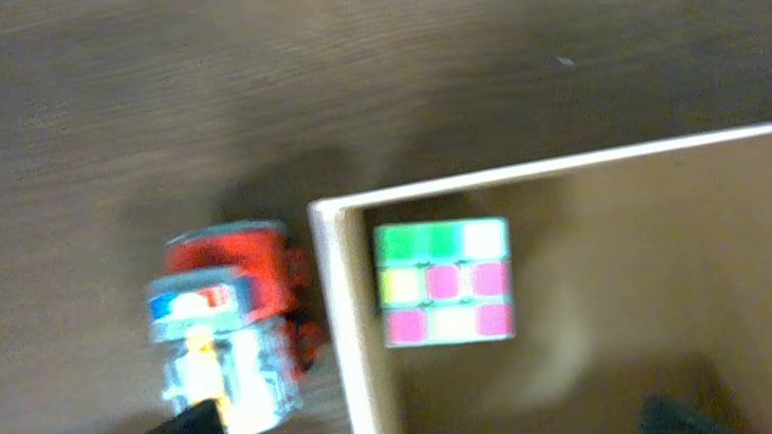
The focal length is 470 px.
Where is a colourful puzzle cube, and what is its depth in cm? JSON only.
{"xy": [442, 257], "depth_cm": 21.0}
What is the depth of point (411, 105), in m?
0.263
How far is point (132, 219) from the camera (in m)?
0.271
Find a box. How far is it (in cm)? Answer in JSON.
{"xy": [682, 263], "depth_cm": 26.6}
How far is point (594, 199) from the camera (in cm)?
26.4
